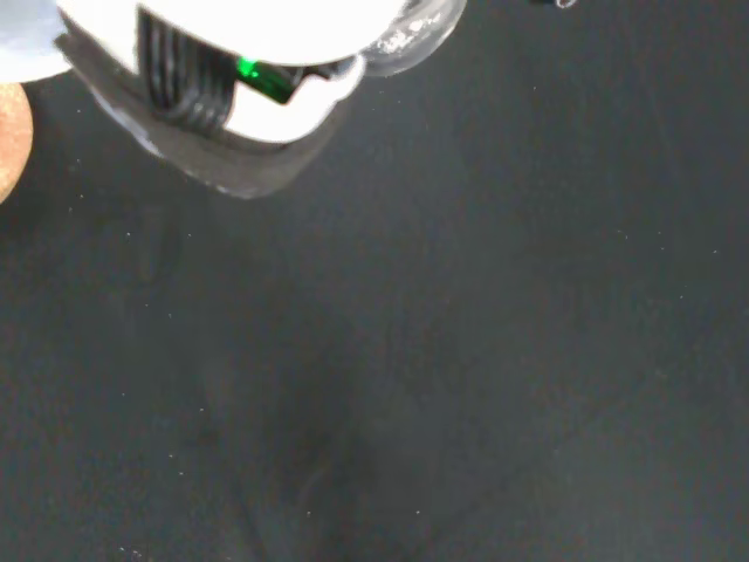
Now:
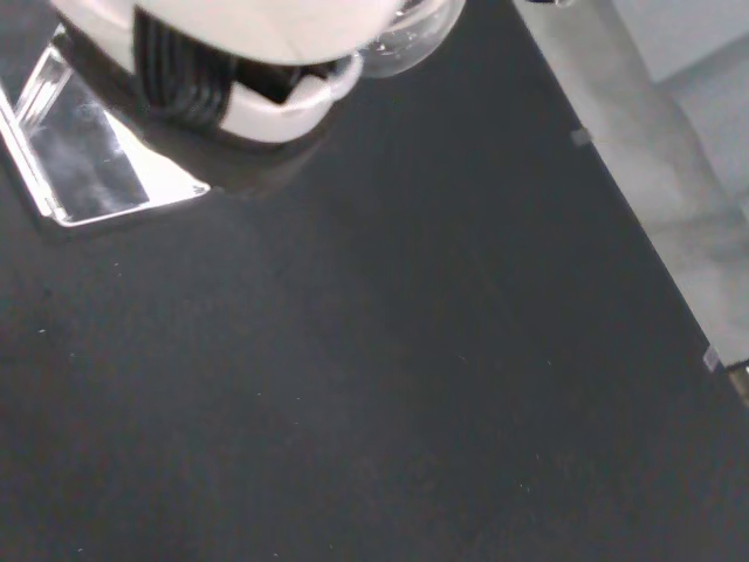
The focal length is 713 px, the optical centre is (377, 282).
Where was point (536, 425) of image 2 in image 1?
[689, 303]
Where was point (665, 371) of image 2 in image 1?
out of view
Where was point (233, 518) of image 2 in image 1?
[391, 359]
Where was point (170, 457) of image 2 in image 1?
[340, 299]
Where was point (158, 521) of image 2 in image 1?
[328, 354]
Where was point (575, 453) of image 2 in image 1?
[723, 335]
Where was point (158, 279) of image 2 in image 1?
[339, 127]
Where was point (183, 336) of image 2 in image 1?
[358, 186]
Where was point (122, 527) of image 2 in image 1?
[298, 355]
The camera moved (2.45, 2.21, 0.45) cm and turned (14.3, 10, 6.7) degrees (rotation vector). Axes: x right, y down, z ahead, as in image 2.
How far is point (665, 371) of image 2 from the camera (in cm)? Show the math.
Match in image 1: out of view, so can't triangulate
Depth by eye ≈ 72.7 cm
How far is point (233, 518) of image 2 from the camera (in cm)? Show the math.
Match in image 1: (391, 359)
Lens distortion: small
Without the rotation = (391, 359) rotated by (-14.3, -10, -6.7) degrees = (283, 555)
Parallax in x = 283 − 233 = 50 px
Pixels from centre = 283 − 377 = -94 px
Depth = (focal length × move right − pixels from centre × move ahead) / parallax = (713 × 2.45 − (-94) × 0.45) / 50 = (1746.85 − (-42.3)) / 50 = 1789.15 / 50 = 35.8 cm
